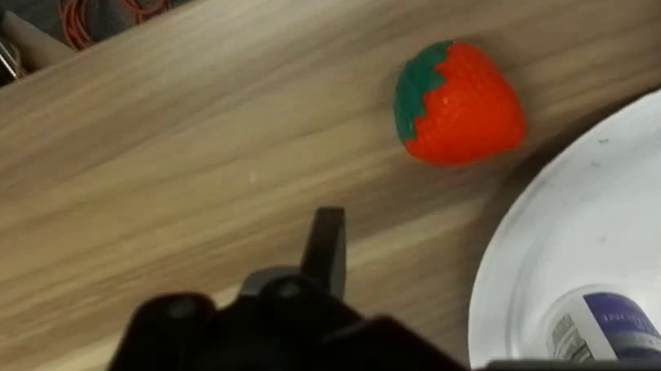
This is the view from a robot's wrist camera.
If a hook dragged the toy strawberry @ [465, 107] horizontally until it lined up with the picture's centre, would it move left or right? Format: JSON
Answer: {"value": "left"}
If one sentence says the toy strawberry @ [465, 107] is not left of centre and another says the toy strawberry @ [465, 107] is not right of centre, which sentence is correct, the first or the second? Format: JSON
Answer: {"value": "the first"}
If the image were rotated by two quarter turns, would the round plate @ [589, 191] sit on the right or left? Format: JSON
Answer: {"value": "left"}
